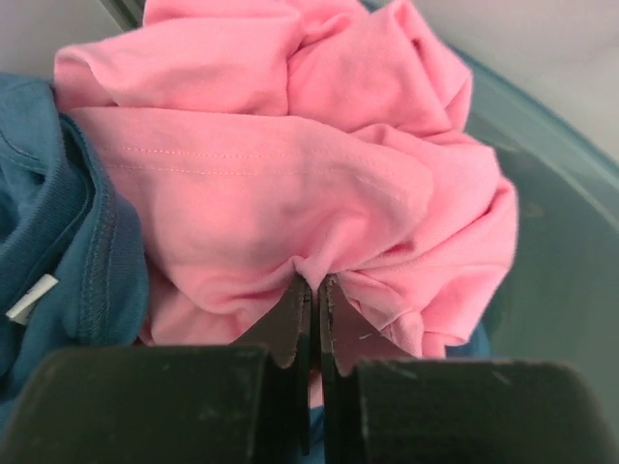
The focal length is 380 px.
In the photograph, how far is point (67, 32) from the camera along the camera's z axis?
18.4cm

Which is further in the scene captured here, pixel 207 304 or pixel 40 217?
pixel 207 304

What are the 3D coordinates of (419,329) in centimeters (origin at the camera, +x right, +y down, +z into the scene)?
(3.7, 3.4, 13.4)

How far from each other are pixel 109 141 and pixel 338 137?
0.078 metres

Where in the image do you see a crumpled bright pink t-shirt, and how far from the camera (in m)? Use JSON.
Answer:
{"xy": [290, 174], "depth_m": 0.124}

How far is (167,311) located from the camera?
141 millimetres

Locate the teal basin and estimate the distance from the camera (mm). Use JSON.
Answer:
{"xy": [561, 242], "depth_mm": 206}

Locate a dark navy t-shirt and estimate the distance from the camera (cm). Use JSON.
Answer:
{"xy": [58, 251], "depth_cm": 10.7}

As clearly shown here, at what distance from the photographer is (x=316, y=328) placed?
0.092 m

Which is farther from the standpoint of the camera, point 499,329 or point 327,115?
point 499,329

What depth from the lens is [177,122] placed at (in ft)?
0.411

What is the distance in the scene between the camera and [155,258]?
0.134 metres

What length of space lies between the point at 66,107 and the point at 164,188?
47 millimetres

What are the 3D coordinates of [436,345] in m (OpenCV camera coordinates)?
(0.046, 0.043, 0.143)

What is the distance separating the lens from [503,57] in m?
0.169

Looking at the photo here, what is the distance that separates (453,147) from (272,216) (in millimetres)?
66

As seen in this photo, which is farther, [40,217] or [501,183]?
[501,183]

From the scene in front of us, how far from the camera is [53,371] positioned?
3.4 cm

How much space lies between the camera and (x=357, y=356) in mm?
35

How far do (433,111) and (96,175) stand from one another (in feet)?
0.369
